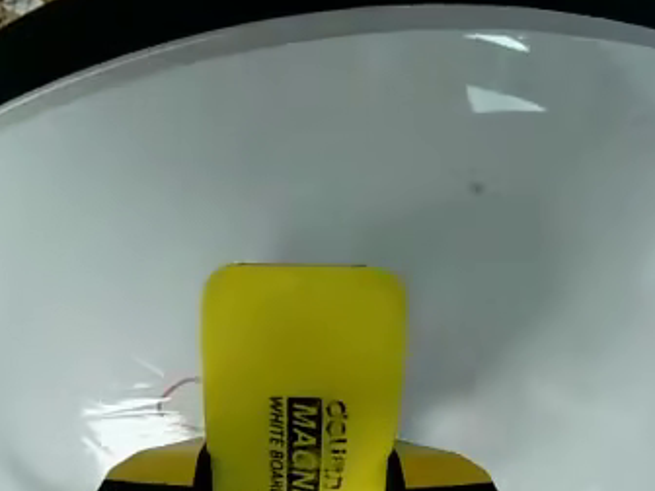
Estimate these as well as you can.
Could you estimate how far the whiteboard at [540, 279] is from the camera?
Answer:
The camera is 6.1 inches from the whiteboard at [540, 279].
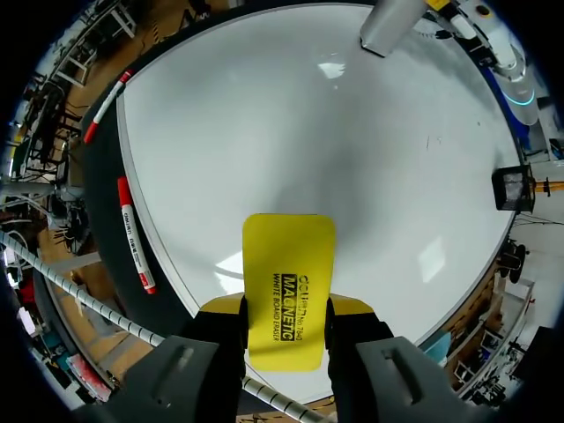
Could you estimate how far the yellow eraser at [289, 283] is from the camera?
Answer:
The camera is 3.8 inches from the yellow eraser at [289, 283].
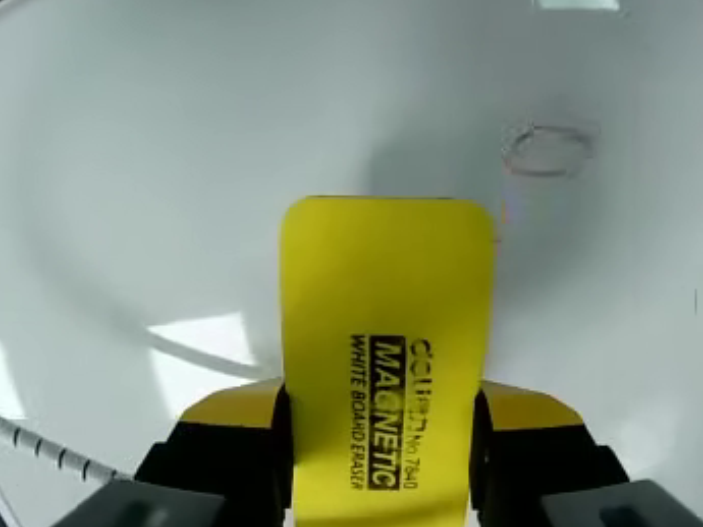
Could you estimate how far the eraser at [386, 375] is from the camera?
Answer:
The camera is 3.7 inches from the eraser at [386, 375].
